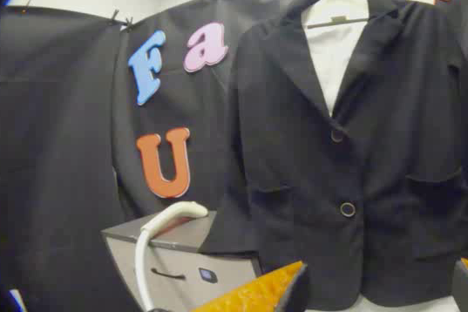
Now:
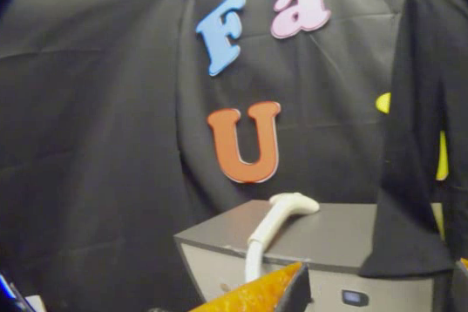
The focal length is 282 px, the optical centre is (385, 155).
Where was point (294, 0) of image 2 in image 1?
[202, 37]
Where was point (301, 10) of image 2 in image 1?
[206, 45]
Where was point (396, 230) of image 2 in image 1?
[229, 222]
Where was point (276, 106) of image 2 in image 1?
[186, 132]
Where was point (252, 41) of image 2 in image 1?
[170, 74]
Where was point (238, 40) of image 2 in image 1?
[159, 74]
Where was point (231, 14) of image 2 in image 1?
[154, 50]
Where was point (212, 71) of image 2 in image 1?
[139, 101]
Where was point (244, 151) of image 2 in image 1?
[164, 170]
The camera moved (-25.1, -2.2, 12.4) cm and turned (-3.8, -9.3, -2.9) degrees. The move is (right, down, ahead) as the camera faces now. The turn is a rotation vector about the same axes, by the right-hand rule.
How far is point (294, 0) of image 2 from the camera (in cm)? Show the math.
Match in image 1: (202, 37)
Lens distortion: too large to triangulate
Estimated depth ≈ 80.4 cm
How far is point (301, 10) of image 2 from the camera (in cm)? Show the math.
Match in image 1: (206, 45)
Lens distortion: too large to triangulate
Estimated depth ≈ 80.0 cm
